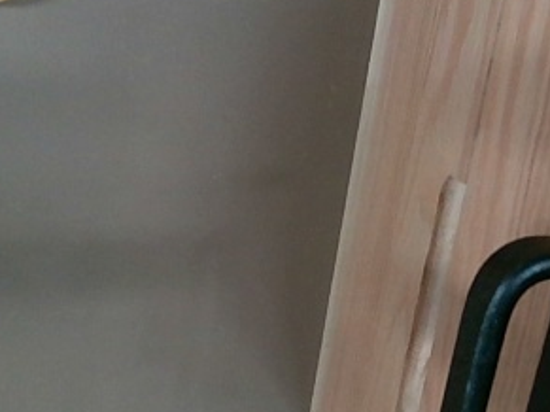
[request] Looking from the camera, how much further away is pixel column 201, row 356 than pixel column 403, row 97? Measure in cm. Number only.
[reply] 10.5
[request] Looking from the camera, how much further away is pixel column 343, row 76 than pixel column 488, row 106? Measure in cm. Number only.
[reply] 16.2
[request] Looking from the camera, how much further away is pixel column 101, row 256 than pixel column 426, row 265? Measure in cm. Number only.
[reply] 12.9
[request] Depth of pixel column 547, row 307 from the viewer? Measure in cm. Number only.
[reply] 20.4
